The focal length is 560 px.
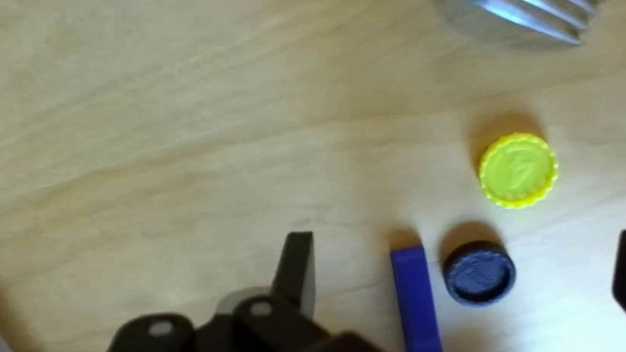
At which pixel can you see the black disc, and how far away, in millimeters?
(480, 274), 240 millimeters

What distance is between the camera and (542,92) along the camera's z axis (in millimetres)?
210

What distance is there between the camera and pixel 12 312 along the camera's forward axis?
0.261 metres

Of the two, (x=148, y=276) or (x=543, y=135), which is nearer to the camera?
(x=543, y=135)

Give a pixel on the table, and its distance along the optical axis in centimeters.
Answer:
(175, 92), 21.7 centimeters

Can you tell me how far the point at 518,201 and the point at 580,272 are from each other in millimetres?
52

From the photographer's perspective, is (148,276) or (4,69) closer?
(4,69)

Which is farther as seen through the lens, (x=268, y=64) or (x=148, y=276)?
(x=148, y=276)

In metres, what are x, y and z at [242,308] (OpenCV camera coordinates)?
(-0.014, 0.027, 0.117)

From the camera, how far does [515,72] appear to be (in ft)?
0.681

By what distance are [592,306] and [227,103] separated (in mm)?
187

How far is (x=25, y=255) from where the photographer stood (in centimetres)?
24.8

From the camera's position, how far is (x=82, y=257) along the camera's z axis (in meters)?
0.248

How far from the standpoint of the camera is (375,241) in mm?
241

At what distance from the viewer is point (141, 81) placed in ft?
0.707

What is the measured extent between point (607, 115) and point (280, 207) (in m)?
0.137

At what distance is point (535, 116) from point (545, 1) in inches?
1.80

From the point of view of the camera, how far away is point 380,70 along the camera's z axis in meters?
0.210

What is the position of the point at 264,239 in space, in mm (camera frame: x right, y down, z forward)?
(-20, 27, 242)
